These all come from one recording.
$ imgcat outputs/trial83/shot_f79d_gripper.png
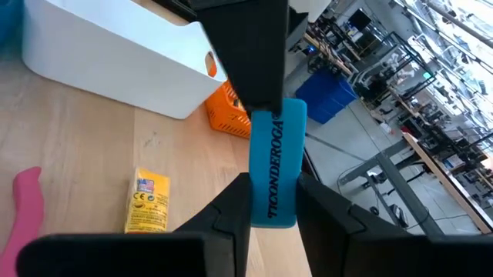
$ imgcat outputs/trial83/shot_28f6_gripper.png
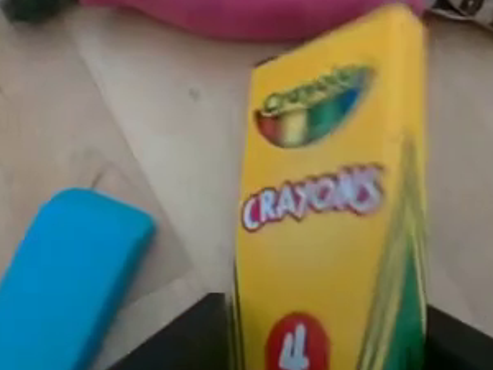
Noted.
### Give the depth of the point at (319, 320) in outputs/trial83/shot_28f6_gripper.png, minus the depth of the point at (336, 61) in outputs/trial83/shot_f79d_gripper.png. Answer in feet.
-8.8

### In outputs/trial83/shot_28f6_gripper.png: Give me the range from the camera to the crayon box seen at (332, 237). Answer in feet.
0.3

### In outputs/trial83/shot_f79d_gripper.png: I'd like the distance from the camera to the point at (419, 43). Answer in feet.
15.1

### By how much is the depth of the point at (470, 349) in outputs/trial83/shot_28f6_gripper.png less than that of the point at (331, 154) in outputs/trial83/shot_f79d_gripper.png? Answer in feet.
9.8

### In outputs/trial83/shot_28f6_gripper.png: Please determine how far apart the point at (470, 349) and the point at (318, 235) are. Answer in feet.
0.1

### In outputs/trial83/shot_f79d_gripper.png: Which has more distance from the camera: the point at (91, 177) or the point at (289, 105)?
point at (91, 177)

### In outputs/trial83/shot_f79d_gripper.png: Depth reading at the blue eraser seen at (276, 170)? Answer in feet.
0.3

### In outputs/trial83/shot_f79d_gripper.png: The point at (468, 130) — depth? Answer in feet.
13.1

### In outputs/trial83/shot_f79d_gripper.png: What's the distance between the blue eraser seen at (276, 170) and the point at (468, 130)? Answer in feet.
17.4

